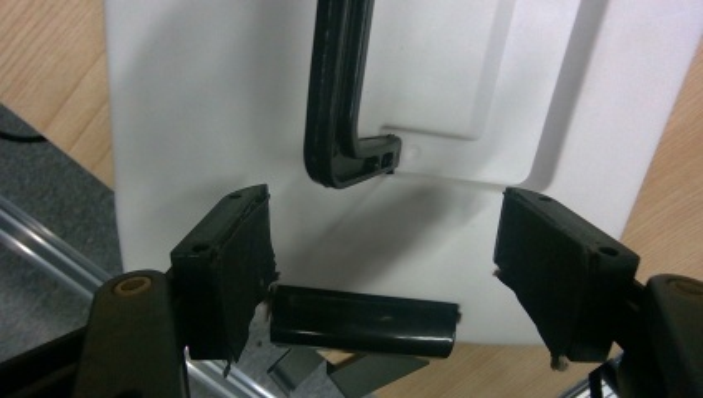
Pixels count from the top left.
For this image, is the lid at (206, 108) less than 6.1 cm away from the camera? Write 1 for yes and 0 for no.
0
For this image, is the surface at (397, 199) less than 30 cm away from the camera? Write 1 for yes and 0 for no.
1
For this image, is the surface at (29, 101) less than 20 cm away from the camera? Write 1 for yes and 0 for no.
1
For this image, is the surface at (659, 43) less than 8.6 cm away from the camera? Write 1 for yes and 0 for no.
0
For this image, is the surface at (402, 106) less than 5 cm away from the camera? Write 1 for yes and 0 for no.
0
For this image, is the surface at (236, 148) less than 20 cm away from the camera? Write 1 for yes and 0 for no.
1
